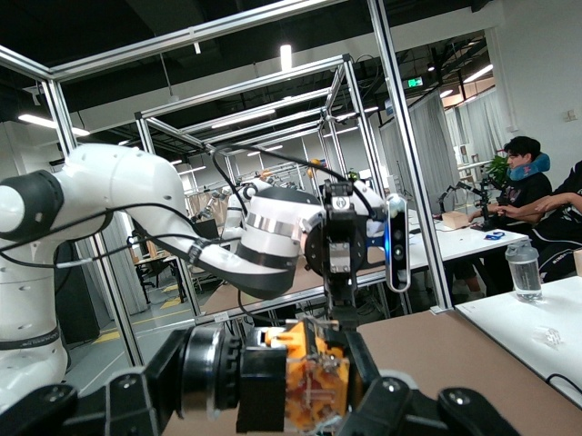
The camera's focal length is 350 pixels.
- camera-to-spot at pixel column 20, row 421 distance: 95 mm
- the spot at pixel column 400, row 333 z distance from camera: 1177 mm
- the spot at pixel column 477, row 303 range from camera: 1244 mm
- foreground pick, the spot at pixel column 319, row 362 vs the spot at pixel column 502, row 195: the spot at pixel column 319, row 362
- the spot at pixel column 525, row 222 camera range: 2504 mm
